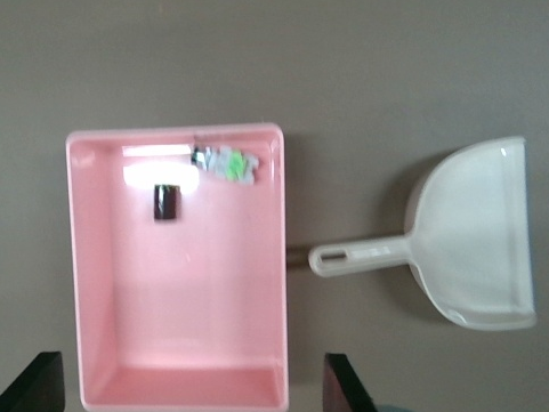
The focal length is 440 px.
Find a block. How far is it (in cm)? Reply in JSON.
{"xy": [167, 203], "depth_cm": 57.6}
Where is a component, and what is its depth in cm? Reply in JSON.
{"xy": [227, 162], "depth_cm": 56.8}
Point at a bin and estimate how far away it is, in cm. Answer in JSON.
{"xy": [195, 310], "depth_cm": 59.6}
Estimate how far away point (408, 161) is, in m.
0.566
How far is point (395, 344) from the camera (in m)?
0.584
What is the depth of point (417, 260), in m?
0.573
